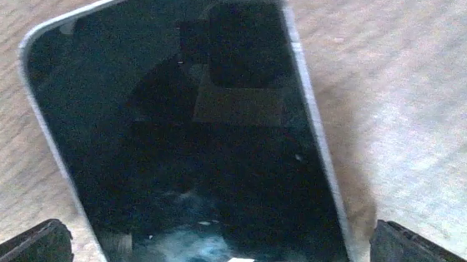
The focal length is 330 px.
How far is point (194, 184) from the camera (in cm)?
9.8
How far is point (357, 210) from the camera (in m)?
0.099
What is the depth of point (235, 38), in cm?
8.8
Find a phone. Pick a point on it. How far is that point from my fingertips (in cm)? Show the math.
Where the fingertips would meet: at (220, 241), depth ≈ 9.5 cm
Phone: at (169, 86), depth ≈ 9.2 cm
Ahead = object depth - fingertip depth = 9.2 - 9.5 = -0.3 cm
Right of the fingertips ≈ -1.4 cm
Down from the fingertips ≈ -4.5 cm
Straight-line distance = √(ahead² + right² + down²) = √((-0.3)² + (-1.4)² + (-4.5)²) = 4.7 cm
